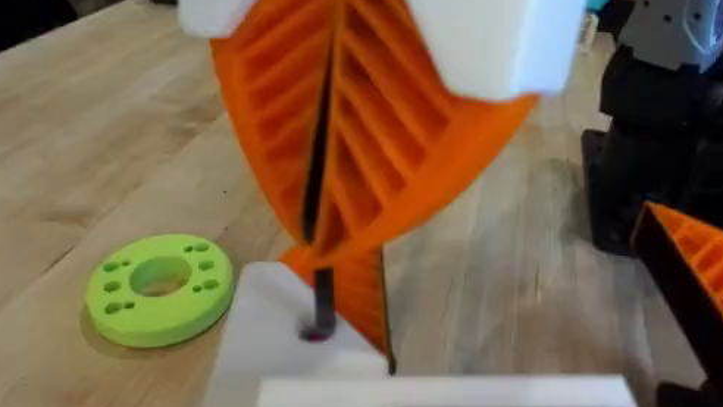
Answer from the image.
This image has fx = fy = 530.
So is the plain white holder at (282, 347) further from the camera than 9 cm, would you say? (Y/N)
Y
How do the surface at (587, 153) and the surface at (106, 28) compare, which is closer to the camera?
The surface at (587, 153)
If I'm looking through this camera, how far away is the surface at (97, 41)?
71.6 cm
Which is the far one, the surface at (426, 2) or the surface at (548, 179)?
The surface at (548, 179)
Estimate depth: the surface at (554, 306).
37.6 cm
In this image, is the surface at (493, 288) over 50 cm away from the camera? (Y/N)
N
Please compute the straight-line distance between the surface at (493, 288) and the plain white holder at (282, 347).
30.1 cm
